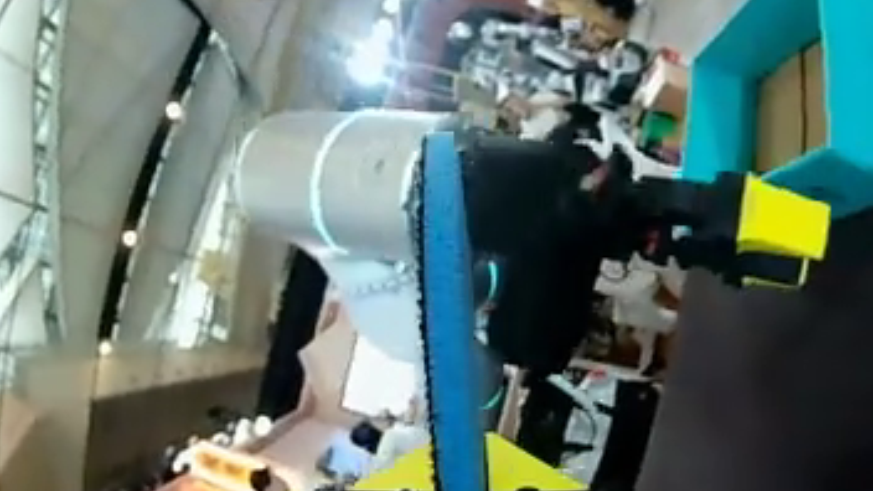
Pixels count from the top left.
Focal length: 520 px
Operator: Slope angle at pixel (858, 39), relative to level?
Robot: 89 degrees
